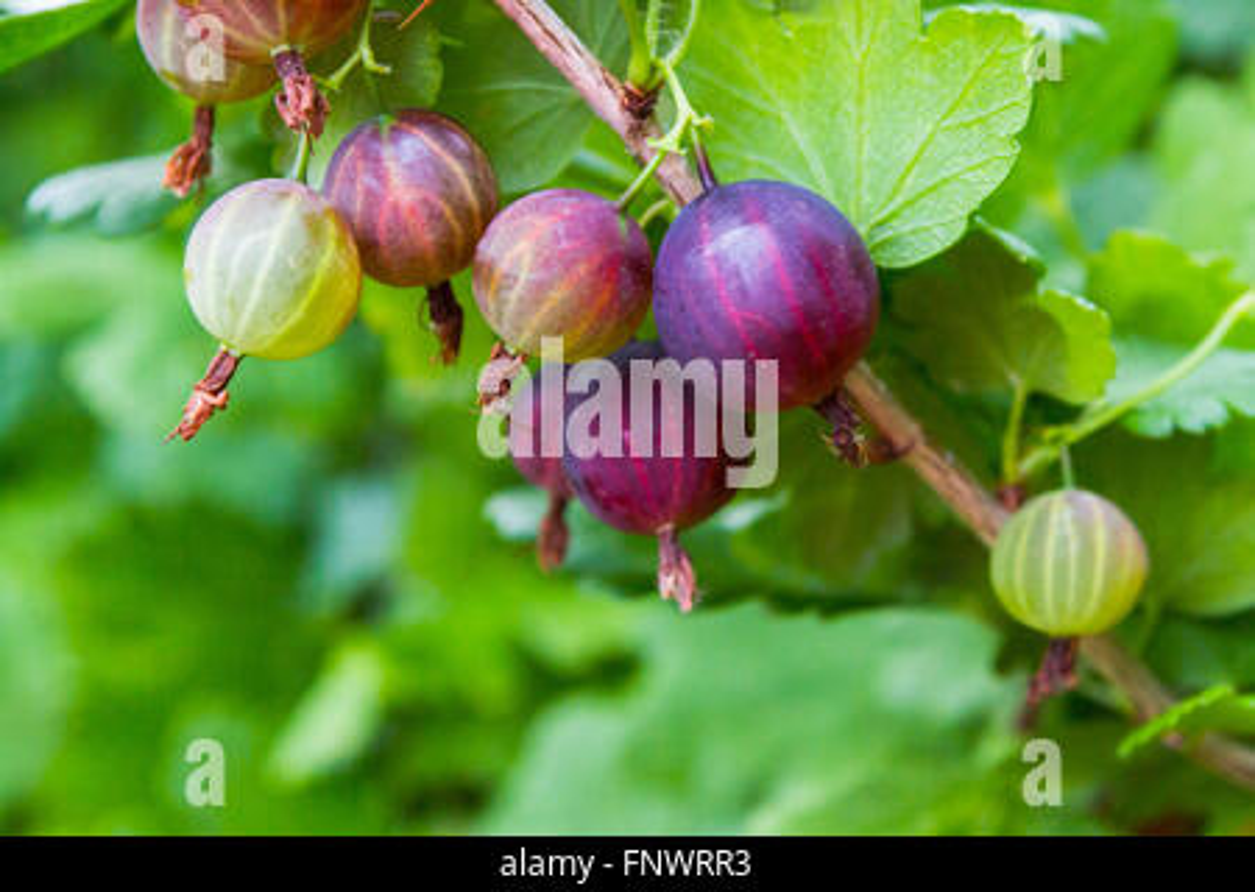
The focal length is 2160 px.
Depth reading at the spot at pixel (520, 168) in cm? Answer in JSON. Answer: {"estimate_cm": 22.4}
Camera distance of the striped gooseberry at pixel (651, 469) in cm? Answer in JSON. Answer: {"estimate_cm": 20.7}
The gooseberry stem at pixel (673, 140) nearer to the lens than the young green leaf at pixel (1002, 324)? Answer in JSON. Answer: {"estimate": true}
